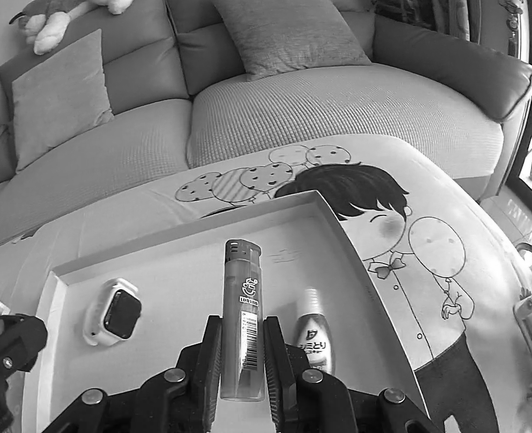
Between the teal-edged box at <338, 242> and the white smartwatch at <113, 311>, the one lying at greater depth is the teal-edged box.
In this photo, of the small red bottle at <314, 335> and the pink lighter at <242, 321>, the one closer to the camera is the pink lighter.
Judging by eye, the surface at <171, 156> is 0.478 meters from the camera.
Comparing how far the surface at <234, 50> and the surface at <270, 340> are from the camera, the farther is the surface at <234, 50>.
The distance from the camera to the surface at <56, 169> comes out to 0.514 meters.
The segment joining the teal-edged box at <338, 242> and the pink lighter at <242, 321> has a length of 0.131 meters.
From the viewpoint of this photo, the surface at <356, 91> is 0.533 meters away.
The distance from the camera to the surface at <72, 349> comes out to 0.181 meters.
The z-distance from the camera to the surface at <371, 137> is 0.376 meters.
